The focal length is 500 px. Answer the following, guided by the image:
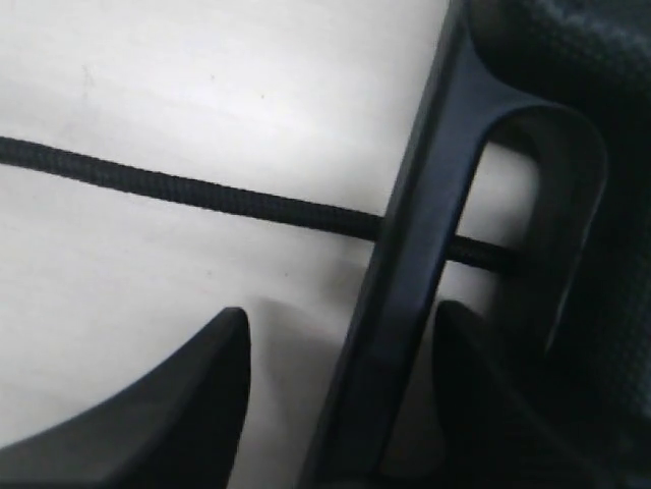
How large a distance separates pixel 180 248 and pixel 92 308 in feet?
0.101

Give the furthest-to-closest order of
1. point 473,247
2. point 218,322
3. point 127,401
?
point 473,247, point 218,322, point 127,401

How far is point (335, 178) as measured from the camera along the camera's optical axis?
0.146 meters

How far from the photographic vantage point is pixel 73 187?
0.473 feet

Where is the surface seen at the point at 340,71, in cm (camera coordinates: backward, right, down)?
(-14.5, 0.5, -4.4)

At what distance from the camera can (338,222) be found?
145mm

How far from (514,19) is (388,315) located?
0.210 ft

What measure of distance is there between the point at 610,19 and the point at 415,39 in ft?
0.201

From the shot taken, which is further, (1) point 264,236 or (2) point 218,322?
(1) point 264,236

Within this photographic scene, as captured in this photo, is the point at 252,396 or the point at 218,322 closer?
the point at 218,322

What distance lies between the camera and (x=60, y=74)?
0.468 ft

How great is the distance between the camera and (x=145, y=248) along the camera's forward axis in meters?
0.146

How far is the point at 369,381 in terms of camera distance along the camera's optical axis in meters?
0.112

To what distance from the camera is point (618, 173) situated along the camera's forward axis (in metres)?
0.105

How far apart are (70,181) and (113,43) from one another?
41mm

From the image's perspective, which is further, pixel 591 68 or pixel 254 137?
pixel 254 137

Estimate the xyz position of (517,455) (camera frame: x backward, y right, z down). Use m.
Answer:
(-0.072, 0.028, 0.033)

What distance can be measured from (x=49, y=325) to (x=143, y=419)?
9.5 cm

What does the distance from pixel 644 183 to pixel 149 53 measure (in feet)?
0.419

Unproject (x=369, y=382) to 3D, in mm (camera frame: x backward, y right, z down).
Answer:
(-112, 10, 35)

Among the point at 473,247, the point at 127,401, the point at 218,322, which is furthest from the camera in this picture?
the point at 473,247

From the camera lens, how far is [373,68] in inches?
5.72

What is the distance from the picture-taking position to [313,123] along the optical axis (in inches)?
5.73
